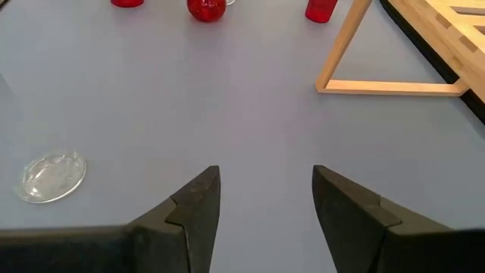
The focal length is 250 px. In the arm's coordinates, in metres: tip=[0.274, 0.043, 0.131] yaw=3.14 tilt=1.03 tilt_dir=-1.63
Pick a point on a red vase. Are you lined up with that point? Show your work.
Red vase: pixel (209, 14)
Where the gripper would land if lowered vertically: (237, 252)
Gap right in the image ≈ -0.055 m
Gap up in the image ≈ 0.371 m
Image right, in the arm's axes = (cos(yaw), sin(yaw)) = (cos(3.14), sin(3.14)) = (-1.000, 0.002)
Image up, in the arm's axes = (-sin(yaw), cos(yaw)) = (-0.002, -1.000)
Move = gap right · image right + gap up · image up = -0.055 · (-1.000, 0.002) + 0.371 · (-0.002, -1.000) = (0.054, -0.371) m
New position = tip + move = (0.274, 0.043) + (0.054, -0.371) = (0.328, -0.328) m
Length of the move = √(0.054² + (-0.371)²) = 0.375 m
Lined up (within 0.02 m)? 0.375 ≥ 0.02, so no
